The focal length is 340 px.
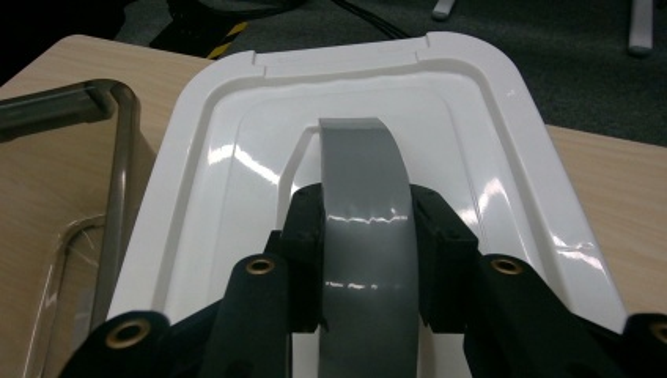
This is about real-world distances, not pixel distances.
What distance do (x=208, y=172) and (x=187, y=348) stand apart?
112 millimetres

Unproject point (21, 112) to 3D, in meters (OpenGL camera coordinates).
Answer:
(-0.222, 0.054, -0.242)

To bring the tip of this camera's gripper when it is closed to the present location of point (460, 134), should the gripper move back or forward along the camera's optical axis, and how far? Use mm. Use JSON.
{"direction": "forward", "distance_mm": 37}

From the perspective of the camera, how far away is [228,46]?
1510 mm

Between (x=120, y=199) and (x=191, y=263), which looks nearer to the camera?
(x=191, y=263)

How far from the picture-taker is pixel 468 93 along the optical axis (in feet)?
0.541

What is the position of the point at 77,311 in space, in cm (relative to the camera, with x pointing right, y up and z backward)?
(-21.3, -10.2, -28.3)

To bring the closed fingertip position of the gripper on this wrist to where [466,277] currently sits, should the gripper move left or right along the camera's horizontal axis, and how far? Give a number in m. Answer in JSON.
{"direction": "right", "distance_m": 0.019}

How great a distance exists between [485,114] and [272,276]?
13.4 centimetres

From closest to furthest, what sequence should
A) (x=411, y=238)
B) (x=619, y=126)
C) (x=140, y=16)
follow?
(x=411, y=238)
(x=619, y=126)
(x=140, y=16)

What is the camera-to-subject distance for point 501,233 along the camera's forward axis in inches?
4.58

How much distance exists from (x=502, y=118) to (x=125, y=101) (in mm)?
228

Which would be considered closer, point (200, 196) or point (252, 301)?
point (252, 301)

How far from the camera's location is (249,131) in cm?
16.9

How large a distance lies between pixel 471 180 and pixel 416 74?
0.228 feet

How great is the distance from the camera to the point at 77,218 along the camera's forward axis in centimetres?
33.0

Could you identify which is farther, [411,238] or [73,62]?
[73,62]

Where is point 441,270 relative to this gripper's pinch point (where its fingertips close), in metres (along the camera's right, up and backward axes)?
(0.014, -0.010, 0.041)

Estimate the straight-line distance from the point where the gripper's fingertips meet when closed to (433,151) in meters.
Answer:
0.053

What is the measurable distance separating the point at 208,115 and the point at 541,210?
6.10 inches

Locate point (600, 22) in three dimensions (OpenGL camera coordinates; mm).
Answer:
(1107, 686, -1406)

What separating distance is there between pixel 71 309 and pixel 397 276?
0.324 metres

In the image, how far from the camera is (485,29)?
1443mm

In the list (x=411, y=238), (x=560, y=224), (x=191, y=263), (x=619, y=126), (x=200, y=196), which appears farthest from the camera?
(x=619, y=126)

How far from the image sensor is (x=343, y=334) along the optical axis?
0.075 metres

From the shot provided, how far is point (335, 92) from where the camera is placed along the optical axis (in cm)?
17.6

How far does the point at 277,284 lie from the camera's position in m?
0.063
